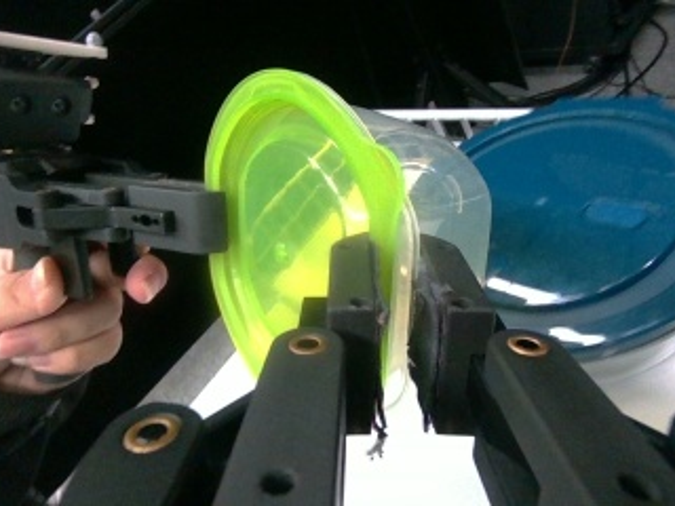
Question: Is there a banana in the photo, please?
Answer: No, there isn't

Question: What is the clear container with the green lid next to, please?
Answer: A container with a blue lid

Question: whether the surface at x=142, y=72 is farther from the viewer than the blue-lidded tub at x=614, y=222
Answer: Yes.

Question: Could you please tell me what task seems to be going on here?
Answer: Handling a lidded plastic container

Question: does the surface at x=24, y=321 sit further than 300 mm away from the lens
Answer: No.

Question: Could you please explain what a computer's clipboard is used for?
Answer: It temporarily holds copied or cut data so that it can be pasted elsewhere.

